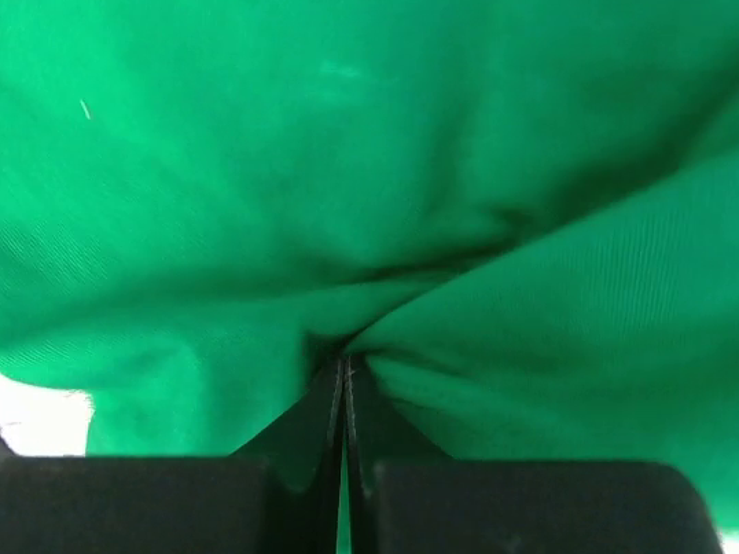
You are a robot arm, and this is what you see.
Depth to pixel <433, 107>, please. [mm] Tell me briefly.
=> Estimated at 122 millimeters.
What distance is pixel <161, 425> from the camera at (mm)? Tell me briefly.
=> Somewhere near 151 millimeters.
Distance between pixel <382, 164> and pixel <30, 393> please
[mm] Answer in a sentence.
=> That's roughly 208 millimeters.
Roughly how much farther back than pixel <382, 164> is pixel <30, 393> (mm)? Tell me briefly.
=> 111 millimeters behind.
